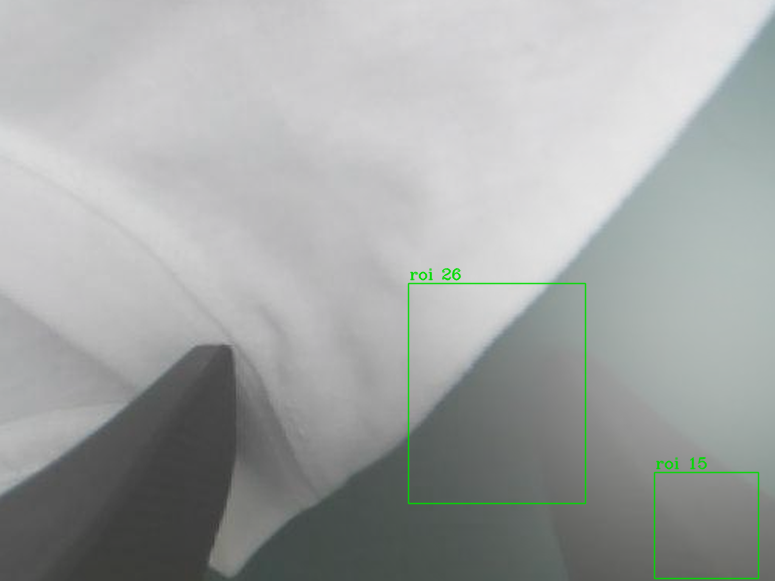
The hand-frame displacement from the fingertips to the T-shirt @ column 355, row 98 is 0.5 cm to the left, 4.7 cm up and 1.2 cm forward.
